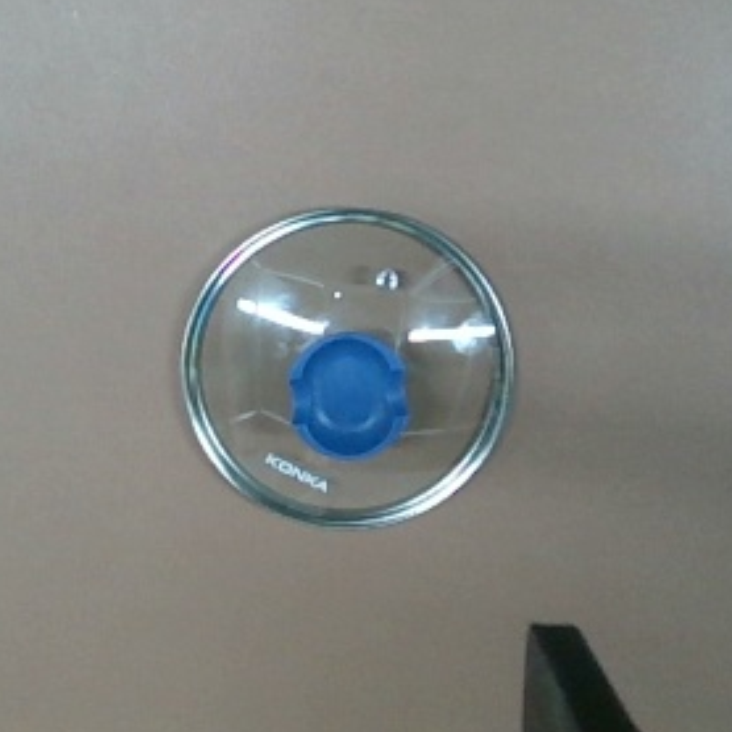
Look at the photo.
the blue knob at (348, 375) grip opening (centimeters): 5.3
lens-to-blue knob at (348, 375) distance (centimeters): 48.8
